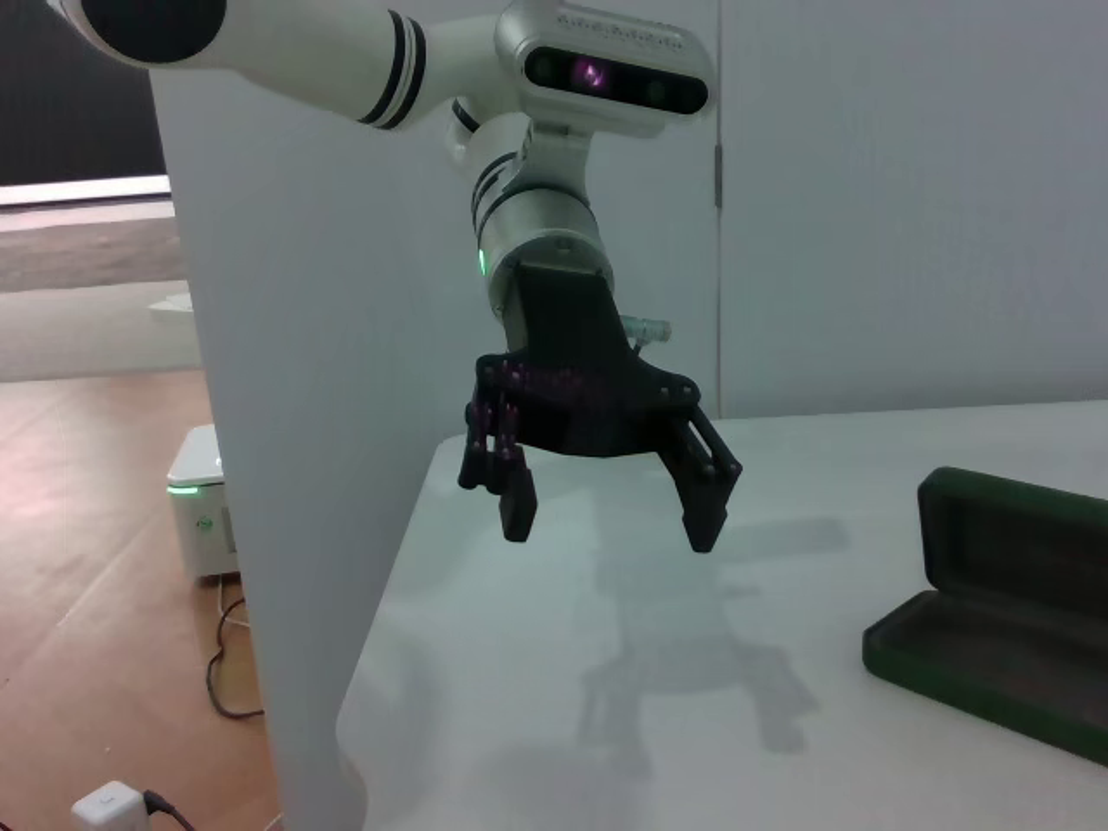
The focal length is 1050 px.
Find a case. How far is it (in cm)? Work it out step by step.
Position in the image: (1004, 606)
Edge pixels: (979, 715), (1063, 491)
Size in the image = √((1063 - 979)² + (715 - 491)²) = 239 px
Actual size ≈ 10.7 cm
Distance = focal length · actual size / size in the image = 1050 · 10.7 / 239 = 47.0 cm
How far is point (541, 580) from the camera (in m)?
0.54
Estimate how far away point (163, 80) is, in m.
0.68
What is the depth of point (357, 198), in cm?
71.1
